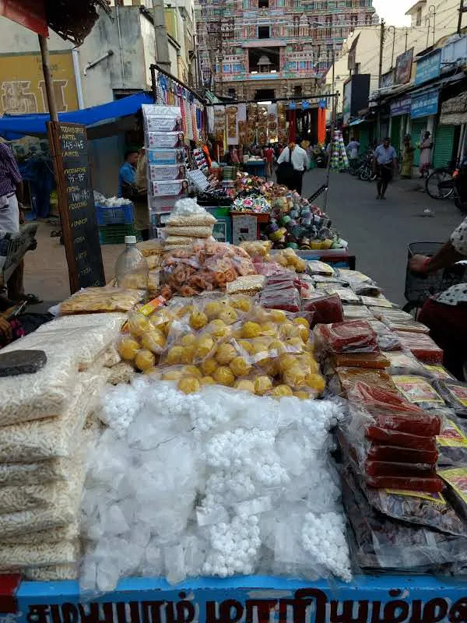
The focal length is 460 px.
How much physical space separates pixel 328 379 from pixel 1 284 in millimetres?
3552

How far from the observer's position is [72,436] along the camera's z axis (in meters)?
1.38

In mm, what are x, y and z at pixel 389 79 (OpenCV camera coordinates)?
(11130, -16515, 32812)

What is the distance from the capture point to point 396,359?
2281 millimetres

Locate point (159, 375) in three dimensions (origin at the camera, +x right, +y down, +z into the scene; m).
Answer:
(-0.31, 0.27, 1.93)

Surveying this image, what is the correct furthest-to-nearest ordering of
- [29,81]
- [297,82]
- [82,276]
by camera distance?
1. [297,82]
2. [29,81]
3. [82,276]

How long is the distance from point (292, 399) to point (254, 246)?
8.50ft

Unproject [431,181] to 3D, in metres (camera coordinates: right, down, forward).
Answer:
(7.45, -4.87, 17.30)

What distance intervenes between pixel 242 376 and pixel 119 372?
52cm

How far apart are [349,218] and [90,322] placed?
37.7ft

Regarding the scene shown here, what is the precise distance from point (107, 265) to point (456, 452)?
6.50m

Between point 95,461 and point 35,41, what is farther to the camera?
point 35,41

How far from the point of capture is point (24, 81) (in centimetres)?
1250

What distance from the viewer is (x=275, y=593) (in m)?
1.34

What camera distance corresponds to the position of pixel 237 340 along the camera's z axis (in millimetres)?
2096

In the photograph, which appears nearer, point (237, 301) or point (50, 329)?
point (50, 329)

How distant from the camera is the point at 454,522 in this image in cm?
134

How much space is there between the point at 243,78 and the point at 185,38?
27.9 metres

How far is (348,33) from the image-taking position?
178 feet

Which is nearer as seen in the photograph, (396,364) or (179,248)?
(396,364)

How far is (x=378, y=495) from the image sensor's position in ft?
4.53

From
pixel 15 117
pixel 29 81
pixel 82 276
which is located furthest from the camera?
pixel 29 81

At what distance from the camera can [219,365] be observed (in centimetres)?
198
